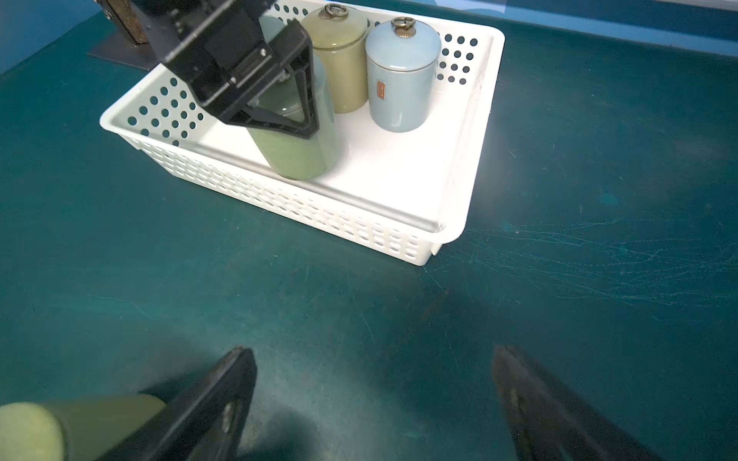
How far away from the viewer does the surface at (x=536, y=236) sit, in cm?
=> 26.7 centimeters.
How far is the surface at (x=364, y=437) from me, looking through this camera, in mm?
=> 196 millimeters.
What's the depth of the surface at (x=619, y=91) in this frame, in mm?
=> 361 millimeters.
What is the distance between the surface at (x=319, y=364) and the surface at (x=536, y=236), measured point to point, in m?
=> 0.241 meters.
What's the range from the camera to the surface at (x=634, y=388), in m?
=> 0.208 meters.
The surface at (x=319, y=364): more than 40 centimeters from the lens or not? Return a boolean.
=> False
